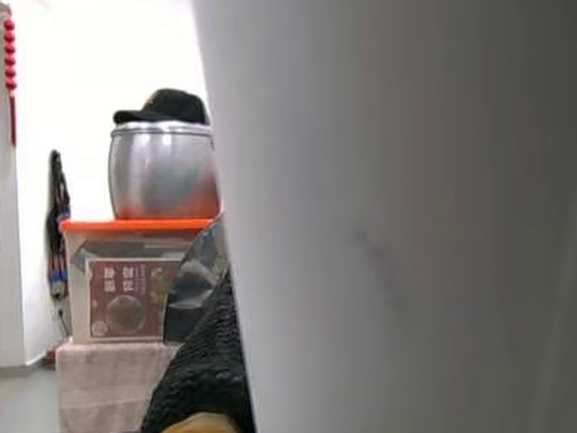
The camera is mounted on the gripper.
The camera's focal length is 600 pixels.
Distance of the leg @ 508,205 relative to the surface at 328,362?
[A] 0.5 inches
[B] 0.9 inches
[B]
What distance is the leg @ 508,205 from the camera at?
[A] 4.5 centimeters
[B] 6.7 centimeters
[A]
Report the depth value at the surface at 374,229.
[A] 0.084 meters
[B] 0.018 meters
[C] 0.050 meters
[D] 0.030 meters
[C]
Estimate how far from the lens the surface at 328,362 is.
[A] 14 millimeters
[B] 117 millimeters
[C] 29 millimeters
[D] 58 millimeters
[D]
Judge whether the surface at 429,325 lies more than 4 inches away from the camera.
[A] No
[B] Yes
[A]
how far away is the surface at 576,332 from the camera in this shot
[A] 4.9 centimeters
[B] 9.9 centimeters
[A]
